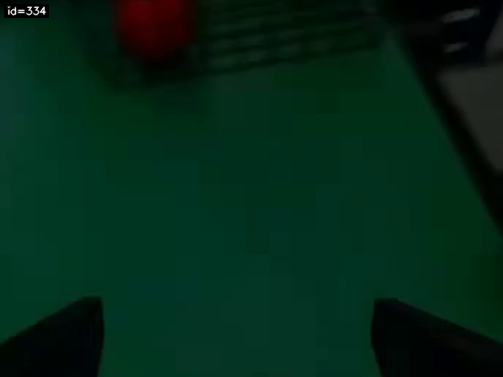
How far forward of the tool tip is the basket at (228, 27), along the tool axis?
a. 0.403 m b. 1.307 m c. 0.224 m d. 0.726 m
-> a
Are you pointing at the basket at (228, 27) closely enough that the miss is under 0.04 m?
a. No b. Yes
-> a
